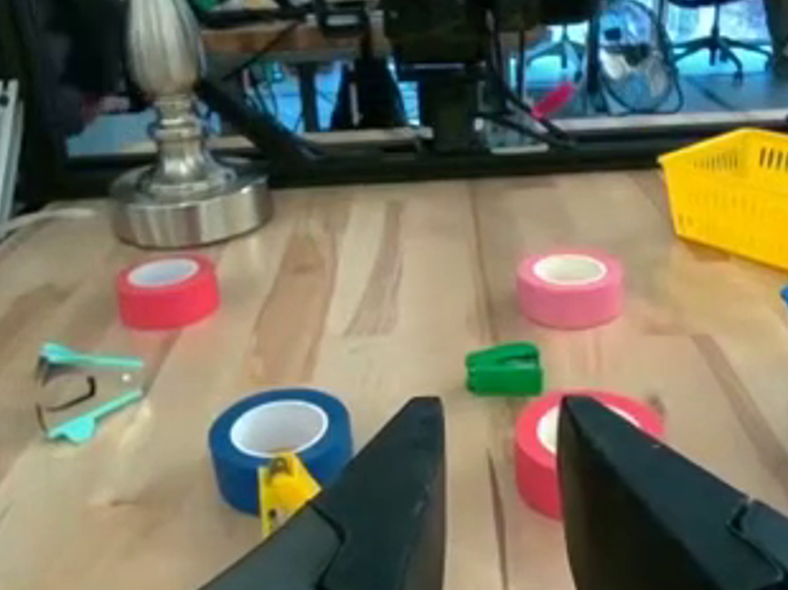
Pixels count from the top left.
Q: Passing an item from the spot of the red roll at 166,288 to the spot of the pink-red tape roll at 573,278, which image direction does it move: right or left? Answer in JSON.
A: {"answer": "right"}
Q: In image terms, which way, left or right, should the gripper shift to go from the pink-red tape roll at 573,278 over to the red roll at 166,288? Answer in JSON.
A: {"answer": "left"}
